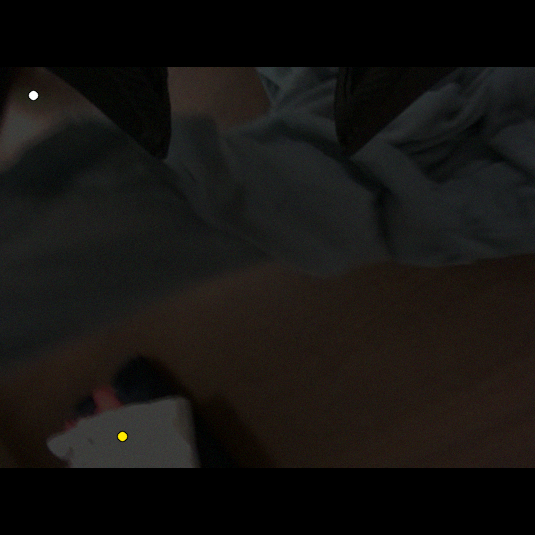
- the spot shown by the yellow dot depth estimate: 15.4 inches.
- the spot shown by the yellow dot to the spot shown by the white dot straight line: 16.3 inches.
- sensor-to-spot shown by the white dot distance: 16.6 inches.
